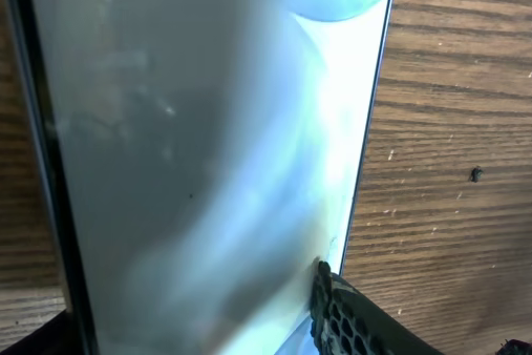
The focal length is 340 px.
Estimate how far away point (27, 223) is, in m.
0.08
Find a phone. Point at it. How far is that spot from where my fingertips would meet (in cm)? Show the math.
Where the fingertips would meet: pixel (225, 287), depth ~ 9.5 cm
Phone: pixel (199, 77), depth ~ 7.3 cm
Ahead = object depth - fingertip depth = 7.3 - 9.5 = -2.2 cm
Right of the fingertips ~ -0.5 cm
Down from the fingertips ~ -5.3 cm
Straight-line distance = sqrt(ahead**2 + right**2 + down**2) = sqrt((-2.2)**2 + (-0.5)**2 + (-5.3)**2) = 5.8 cm
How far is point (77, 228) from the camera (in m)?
0.08
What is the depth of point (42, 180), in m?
0.08
